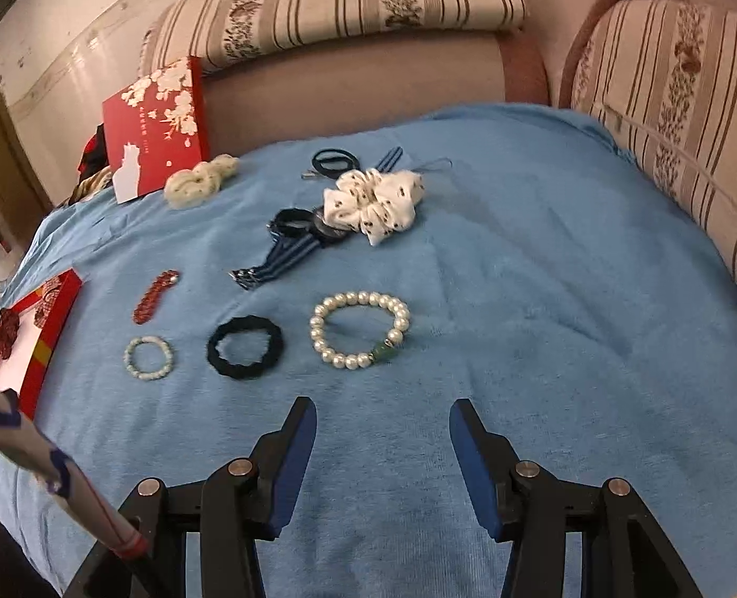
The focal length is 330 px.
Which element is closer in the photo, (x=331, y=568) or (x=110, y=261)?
(x=331, y=568)

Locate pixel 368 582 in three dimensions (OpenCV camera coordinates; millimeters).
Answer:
(-2, 137, 113)

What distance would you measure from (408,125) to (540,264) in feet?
1.226

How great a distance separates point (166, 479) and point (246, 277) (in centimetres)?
17.5

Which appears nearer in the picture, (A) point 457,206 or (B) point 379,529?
(B) point 379,529

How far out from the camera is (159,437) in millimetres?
183

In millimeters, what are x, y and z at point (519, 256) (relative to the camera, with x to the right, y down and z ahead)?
(118, -35, 235)

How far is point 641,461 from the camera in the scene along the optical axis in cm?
11.9

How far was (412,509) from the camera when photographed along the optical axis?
137 millimetres

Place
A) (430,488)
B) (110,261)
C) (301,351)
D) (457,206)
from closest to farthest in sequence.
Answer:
(430,488) < (301,351) < (457,206) < (110,261)

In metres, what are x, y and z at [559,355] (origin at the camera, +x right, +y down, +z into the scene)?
(0.121, 0.034, 0.177)

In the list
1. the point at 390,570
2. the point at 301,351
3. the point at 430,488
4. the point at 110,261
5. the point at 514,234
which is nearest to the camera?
the point at 390,570

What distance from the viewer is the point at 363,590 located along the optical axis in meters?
0.110

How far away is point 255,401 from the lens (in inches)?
7.75

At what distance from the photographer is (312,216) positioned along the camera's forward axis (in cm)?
29.5

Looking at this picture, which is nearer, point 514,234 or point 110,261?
point 514,234

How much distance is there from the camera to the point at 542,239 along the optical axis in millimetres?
248

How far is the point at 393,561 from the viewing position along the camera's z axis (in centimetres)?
11.9

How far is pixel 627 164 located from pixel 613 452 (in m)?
0.431

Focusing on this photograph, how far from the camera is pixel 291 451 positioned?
0.281 feet

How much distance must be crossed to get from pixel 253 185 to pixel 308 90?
0.239 m

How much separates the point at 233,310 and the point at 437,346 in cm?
16.6

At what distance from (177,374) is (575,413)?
0.280 metres
